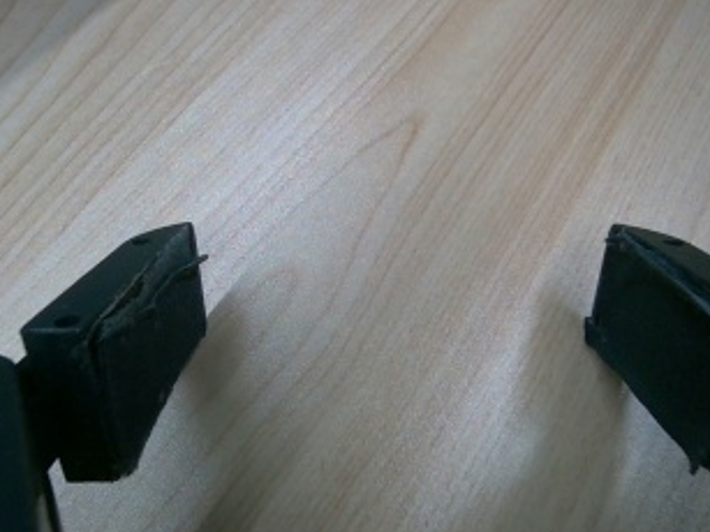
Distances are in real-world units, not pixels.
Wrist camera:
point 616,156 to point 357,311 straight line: 0.073 m
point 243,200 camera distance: 0.113 m
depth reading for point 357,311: 0.103 m
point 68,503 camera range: 0.088 m
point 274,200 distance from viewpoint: 0.113 m
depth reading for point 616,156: 0.118 m
